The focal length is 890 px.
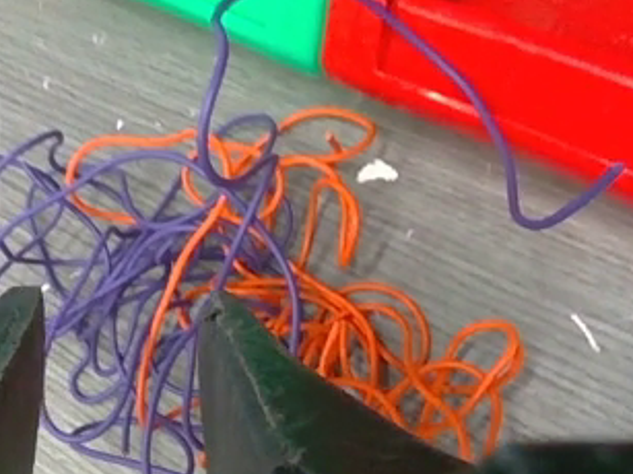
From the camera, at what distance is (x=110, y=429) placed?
0.245 metres

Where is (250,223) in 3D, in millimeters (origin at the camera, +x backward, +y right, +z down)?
(-226, -17, -3)

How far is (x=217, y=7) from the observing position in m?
0.231

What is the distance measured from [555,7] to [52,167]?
153 mm

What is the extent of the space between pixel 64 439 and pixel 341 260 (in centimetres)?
9.4

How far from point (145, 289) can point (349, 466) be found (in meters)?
0.164

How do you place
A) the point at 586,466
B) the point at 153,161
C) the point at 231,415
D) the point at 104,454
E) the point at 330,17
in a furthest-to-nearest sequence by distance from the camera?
the point at 153,161 → the point at 104,454 → the point at 330,17 → the point at 231,415 → the point at 586,466

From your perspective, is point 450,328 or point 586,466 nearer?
point 586,466

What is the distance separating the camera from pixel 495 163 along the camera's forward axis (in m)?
0.242

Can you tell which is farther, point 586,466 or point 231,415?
point 231,415

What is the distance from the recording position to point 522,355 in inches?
8.80

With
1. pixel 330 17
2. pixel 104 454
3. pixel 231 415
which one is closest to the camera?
pixel 231 415

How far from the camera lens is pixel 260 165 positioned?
0.251m

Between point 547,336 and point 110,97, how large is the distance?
0.480ft

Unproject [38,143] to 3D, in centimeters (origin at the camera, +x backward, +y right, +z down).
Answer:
(-28.1, -9.1, -3.1)

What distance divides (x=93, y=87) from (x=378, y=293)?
115 millimetres

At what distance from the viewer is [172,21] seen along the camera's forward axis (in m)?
0.280

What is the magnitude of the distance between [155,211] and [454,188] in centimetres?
8.4

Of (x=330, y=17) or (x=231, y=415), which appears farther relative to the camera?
(x=330, y=17)

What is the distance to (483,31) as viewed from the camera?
20.3cm

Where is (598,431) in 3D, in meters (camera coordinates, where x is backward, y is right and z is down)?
(-0.217, 0.061, 0.043)

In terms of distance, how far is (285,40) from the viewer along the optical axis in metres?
0.227

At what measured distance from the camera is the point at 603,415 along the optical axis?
0.218m
